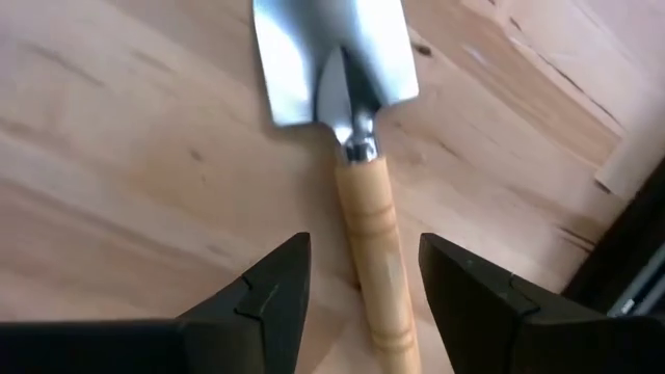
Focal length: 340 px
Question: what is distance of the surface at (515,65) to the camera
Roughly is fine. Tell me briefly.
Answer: About 0.13 m.

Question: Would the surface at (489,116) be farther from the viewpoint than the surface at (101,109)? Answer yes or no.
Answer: yes

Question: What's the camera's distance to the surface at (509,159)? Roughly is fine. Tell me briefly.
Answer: Roughly 0.14 m.

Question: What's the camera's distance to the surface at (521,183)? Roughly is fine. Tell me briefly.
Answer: 0.14 m from the camera.

